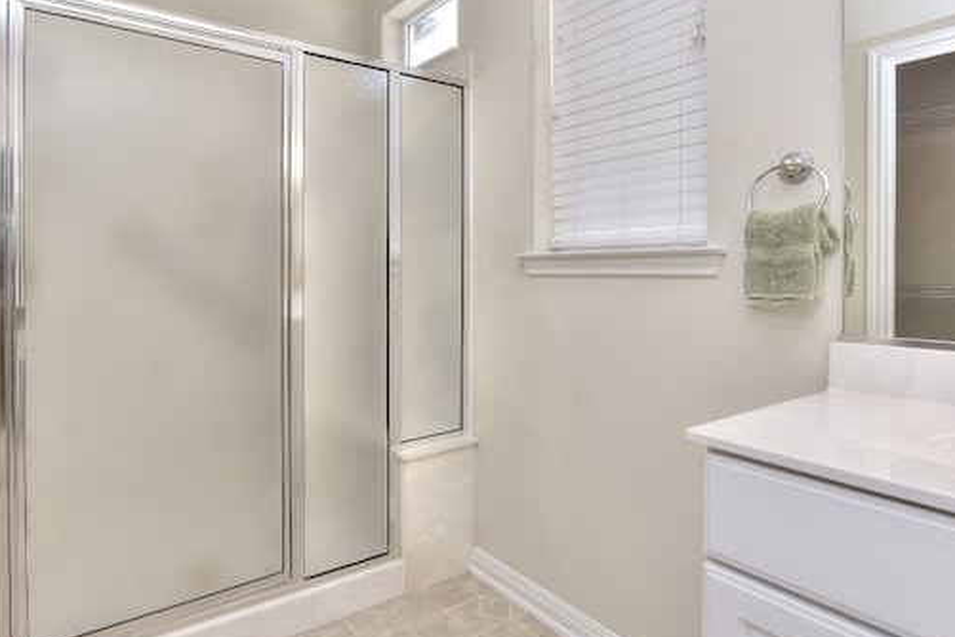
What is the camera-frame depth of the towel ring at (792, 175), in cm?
123.5
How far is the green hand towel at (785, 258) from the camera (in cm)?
119.6
